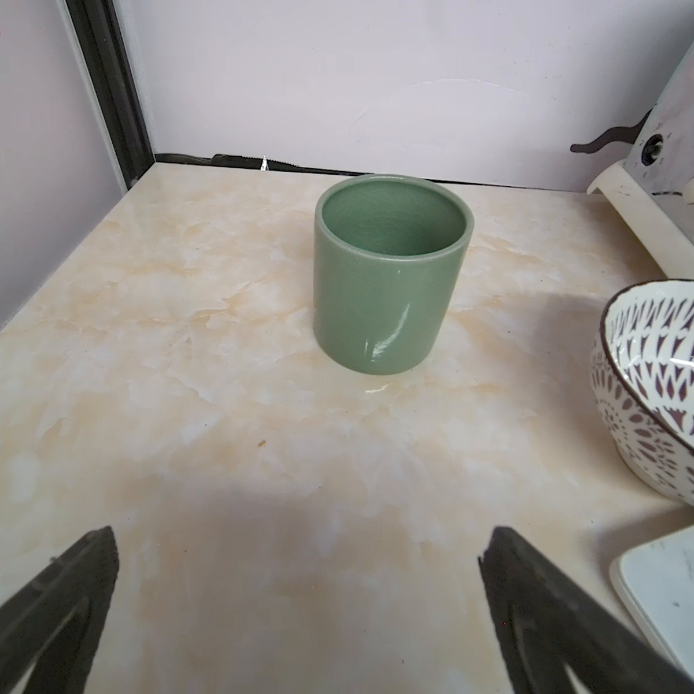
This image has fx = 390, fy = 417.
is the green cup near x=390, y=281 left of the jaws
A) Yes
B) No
B
